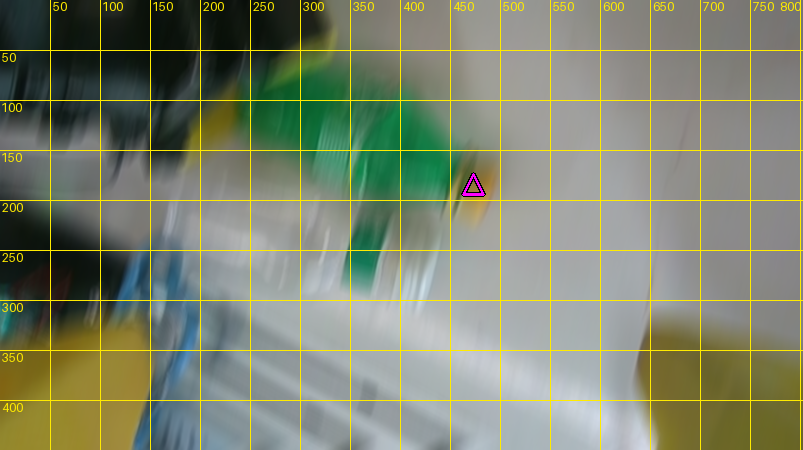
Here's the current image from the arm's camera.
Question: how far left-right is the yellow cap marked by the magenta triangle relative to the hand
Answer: 4.3 centimetres to the right

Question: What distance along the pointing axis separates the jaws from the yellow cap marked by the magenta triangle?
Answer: 18.5 centimetres

